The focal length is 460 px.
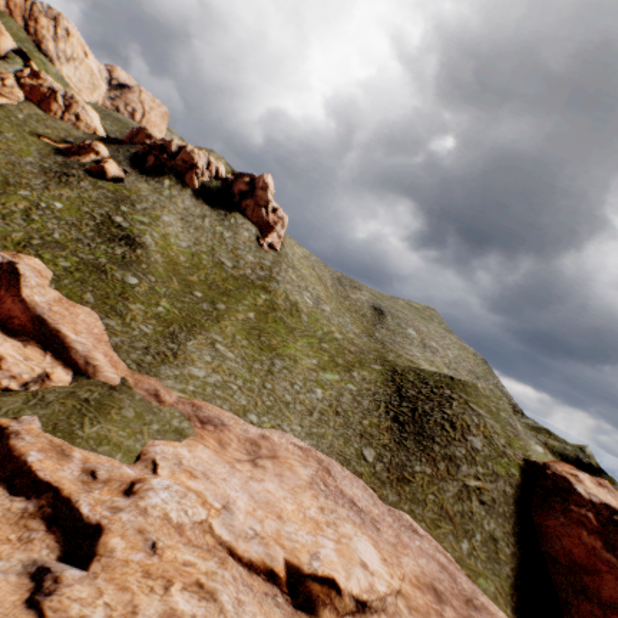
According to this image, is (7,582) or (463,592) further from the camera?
(463,592)

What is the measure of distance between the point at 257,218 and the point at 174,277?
82.7 feet

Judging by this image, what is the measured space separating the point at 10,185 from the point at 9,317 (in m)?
25.5

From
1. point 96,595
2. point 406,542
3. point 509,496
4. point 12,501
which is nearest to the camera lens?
point 96,595

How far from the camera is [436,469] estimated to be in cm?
3678

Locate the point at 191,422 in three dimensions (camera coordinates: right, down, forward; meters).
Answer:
(-7.75, 7.64, 30.16)

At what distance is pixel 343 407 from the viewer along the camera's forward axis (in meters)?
41.0

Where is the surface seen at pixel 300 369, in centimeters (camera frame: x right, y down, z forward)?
(-75, 598, 4385)

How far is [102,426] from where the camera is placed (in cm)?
2617

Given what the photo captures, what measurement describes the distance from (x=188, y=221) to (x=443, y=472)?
44.5 m

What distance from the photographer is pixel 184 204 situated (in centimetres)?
6420

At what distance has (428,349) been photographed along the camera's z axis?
2905 inches

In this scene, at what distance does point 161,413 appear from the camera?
97.0ft

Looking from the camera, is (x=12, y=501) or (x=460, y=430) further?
(x=460, y=430)

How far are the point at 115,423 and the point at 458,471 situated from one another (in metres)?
27.1

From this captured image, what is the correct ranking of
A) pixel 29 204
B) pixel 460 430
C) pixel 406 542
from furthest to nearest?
1. pixel 29 204
2. pixel 460 430
3. pixel 406 542

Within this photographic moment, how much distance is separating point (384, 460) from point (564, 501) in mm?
15733

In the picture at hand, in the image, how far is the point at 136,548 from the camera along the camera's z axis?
16.3m

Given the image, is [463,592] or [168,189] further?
[168,189]

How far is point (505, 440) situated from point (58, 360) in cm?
3828

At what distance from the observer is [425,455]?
37.6 meters

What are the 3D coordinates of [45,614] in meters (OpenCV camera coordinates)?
(-7.47, 8.71, 12.58)

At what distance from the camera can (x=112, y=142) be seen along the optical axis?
3008 inches
